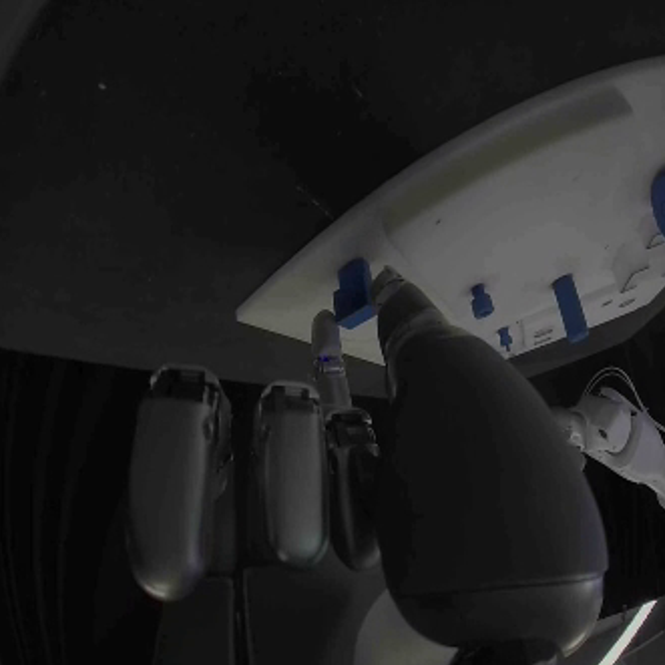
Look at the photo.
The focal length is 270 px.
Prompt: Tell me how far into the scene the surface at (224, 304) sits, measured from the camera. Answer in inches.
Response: around 7in

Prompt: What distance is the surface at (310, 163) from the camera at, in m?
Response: around 0.10m

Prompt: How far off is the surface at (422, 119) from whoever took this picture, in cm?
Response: around 9cm

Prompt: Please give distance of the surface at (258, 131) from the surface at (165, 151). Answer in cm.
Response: around 4cm

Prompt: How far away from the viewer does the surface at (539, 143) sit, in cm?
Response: around 7cm

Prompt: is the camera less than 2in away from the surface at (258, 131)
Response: no

